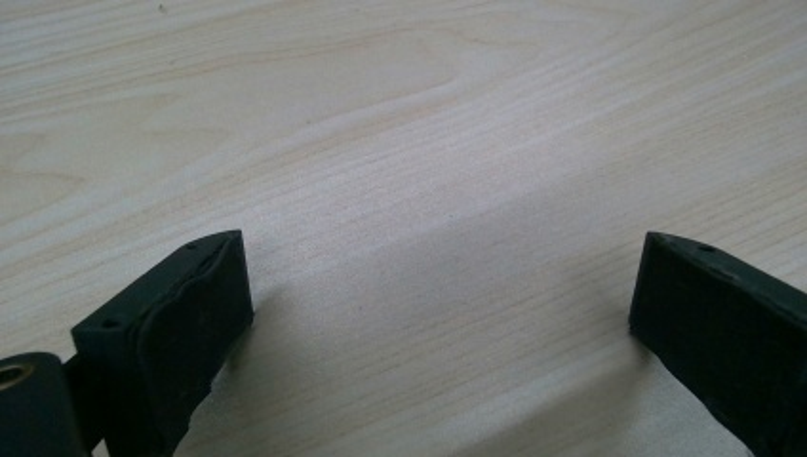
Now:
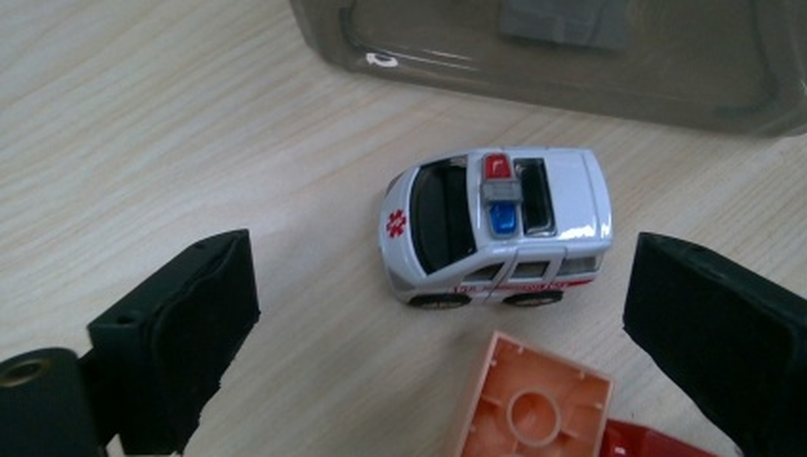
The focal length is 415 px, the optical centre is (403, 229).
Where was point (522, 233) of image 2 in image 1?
out of view
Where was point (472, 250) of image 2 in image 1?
out of view
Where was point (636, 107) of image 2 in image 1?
out of view
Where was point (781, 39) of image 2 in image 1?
out of view
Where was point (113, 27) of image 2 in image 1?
out of view
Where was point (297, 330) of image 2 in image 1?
[759, 29]
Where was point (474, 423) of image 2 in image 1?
out of view
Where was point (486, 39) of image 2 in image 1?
out of view
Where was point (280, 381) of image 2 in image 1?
[753, 57]
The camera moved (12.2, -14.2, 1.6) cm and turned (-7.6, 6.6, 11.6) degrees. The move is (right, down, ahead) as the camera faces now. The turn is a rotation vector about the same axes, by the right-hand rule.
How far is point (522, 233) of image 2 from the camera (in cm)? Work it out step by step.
In image 1: out of view, so can't triangulate
Estimated depth ≈ 9.8 cm
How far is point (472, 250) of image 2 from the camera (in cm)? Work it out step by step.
In image 1: out of view, so can't triangulate
Estimated depth ≈ 10.0 cm
